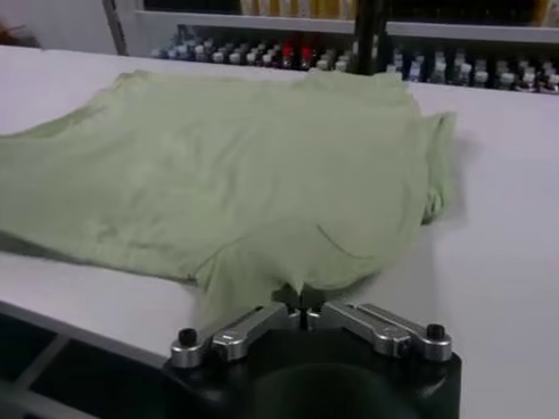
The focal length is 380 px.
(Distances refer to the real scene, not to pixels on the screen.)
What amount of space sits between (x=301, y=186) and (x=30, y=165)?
331 mm

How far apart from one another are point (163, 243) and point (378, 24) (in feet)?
3.704

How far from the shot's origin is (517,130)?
52.2 centimetres

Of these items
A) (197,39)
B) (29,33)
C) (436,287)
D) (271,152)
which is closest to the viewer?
(436,287)

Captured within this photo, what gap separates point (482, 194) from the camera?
1.383 ft

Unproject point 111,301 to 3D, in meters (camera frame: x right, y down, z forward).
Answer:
(-0.147, 0.080, 0.332)

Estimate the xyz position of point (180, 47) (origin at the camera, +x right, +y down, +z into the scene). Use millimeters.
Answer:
(-408, -669, 1572)

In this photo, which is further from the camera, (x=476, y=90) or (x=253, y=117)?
(x=476, y=90)

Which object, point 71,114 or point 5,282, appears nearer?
point 5,282

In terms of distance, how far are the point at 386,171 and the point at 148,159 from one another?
0.965 ft

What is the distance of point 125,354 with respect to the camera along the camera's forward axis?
0.305m

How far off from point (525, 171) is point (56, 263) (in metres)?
0.532

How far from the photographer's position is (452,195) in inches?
16.59

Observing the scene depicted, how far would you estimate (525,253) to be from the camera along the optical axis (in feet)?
1.153

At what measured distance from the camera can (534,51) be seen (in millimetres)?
1341

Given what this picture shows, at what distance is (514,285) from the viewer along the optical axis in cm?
32.4

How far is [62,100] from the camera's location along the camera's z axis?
67.1 centimetres

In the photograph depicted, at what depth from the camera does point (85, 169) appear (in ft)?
1.540

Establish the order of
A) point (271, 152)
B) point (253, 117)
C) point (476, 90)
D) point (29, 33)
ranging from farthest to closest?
point (29, 33) → point (476, 90) → point (253, 117) → point (271, 152)

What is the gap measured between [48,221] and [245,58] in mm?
1303

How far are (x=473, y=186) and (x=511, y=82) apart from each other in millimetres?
1042

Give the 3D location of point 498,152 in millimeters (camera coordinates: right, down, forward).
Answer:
(286, -75, 484)

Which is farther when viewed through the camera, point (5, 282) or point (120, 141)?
point (120, 141)
